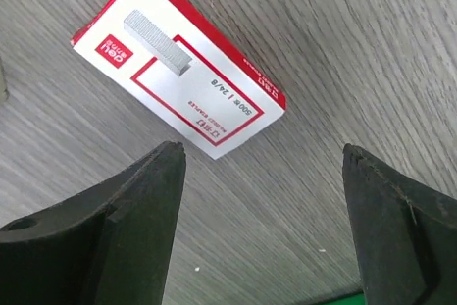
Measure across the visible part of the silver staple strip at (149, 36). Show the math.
Physical size ≈ 2.6 cm
Edge pixels: (127, 16), (187, 69)
Size in pixels = √((187 - 127)² + (69 - 16)²) = 80 px
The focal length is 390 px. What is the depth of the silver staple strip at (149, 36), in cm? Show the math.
Distance = focal length × physical size / size in pixels = 390 × 2.6 / 80 = 12.7 cm
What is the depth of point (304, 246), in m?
0.21
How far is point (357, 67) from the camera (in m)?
0.15
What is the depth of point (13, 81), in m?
0.15
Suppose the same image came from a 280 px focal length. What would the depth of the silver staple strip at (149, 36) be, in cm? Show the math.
Distance = focal length × physical size / size in pixels = 280 × 2.6 / 80 = 9.1 cm
